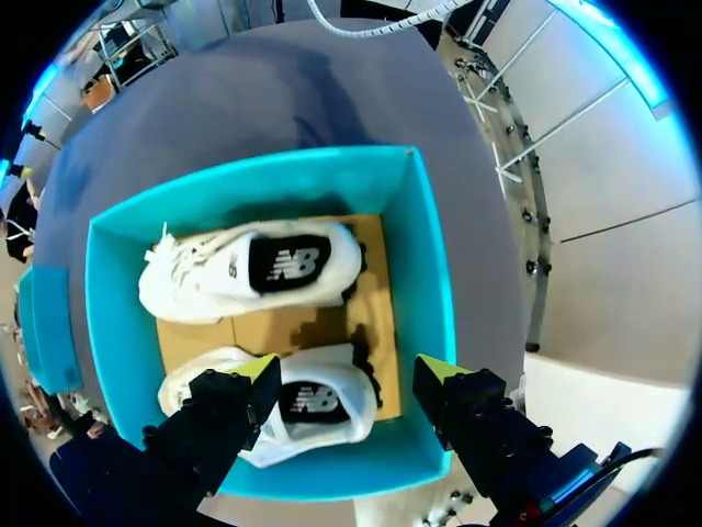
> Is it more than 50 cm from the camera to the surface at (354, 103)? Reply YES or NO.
NO.
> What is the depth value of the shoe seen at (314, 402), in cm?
22 cm.
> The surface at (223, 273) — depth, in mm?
177 mm.
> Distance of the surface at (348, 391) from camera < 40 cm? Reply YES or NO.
YES.
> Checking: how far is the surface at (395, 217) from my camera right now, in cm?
24 cm.
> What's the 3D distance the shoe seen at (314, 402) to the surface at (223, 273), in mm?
165 mm.
